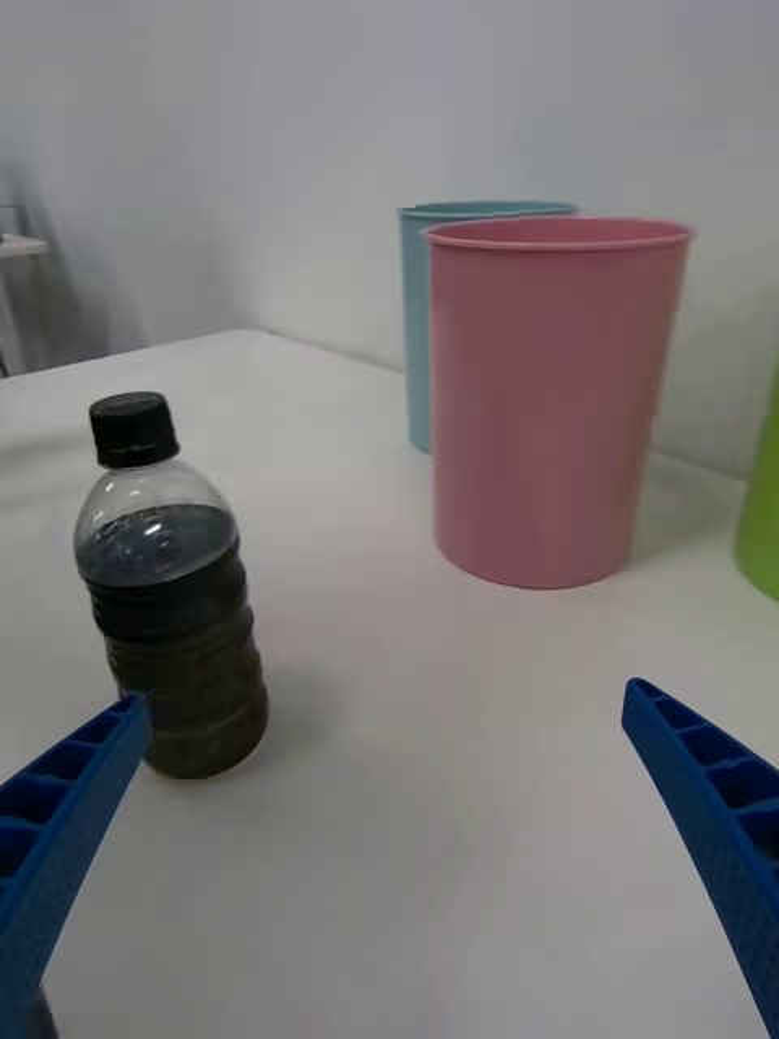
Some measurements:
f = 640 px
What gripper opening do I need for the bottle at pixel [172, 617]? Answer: 6.4 cm
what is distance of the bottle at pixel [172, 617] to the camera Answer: 25.9 cm
